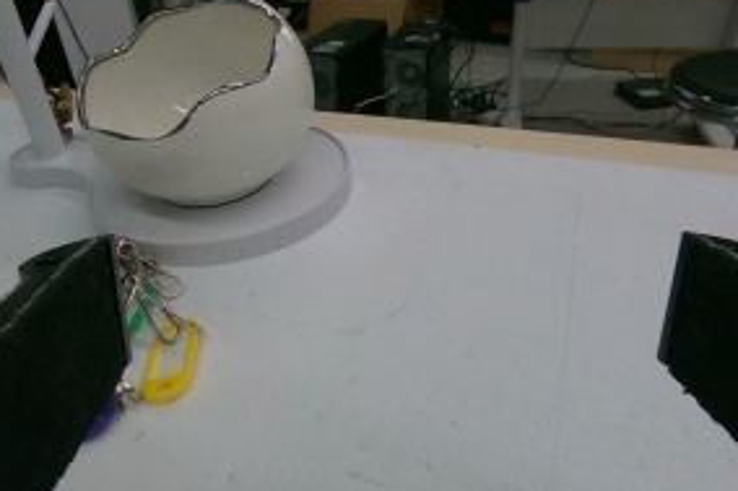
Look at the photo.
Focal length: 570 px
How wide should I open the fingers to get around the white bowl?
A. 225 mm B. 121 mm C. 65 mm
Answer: B.
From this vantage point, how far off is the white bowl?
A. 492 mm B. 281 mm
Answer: B.
